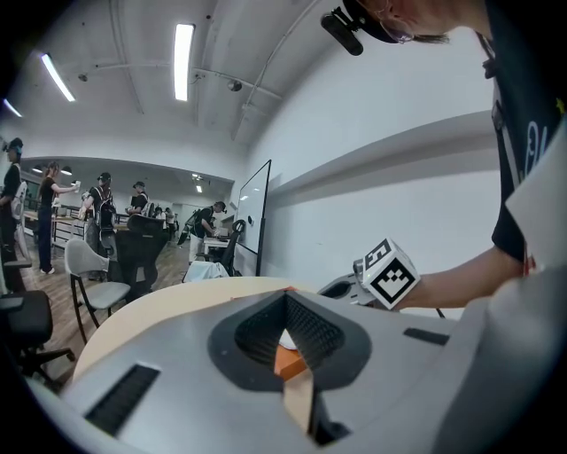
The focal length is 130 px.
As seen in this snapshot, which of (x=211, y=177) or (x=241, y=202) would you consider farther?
(x=211, y=177)

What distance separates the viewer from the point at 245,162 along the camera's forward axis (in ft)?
9.909

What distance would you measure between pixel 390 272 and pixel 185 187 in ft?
18.337

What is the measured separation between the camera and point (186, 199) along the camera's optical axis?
4172 mm

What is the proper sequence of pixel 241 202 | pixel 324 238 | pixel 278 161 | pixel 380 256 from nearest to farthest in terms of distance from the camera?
1. pixel 380 256
2. pixel 324 238
3. pixel 278 161
4. pixel 241 202

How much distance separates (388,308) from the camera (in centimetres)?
13.9

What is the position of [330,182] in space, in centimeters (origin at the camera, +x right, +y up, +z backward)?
(34.2, 32.7, -93.1)

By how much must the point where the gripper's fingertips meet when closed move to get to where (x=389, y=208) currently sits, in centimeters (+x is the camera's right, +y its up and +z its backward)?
(52.3, 14.2, -45.8)

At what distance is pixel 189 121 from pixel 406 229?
4080 mm

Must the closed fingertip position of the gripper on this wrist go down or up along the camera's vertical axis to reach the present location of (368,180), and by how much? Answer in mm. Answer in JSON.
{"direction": "up", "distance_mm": 320}

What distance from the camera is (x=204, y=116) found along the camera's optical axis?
6.874 ft

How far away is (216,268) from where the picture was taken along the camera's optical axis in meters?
1.254

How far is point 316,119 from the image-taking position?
0.879 m

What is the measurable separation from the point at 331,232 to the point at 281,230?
26.84 inches

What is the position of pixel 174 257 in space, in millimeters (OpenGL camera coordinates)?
(-3034, -872, -3078)

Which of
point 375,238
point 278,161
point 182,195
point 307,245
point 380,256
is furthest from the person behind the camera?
point 182,195

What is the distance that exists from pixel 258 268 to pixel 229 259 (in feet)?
1.705

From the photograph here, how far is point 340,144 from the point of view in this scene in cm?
66.6

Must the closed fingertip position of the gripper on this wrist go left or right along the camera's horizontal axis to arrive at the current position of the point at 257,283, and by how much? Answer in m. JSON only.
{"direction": "left", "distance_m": 0.159}

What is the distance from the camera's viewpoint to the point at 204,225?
232.6 centimetres

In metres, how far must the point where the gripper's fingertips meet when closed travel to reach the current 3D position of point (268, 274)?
1.587

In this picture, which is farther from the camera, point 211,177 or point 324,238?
point 211,177

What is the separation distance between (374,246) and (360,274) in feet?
1.750

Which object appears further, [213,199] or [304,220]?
[213,199]

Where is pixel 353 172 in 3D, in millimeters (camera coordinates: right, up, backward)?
(443, 346, -765)

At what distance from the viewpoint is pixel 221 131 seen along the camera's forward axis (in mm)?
2657

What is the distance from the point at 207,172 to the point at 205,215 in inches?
41.03
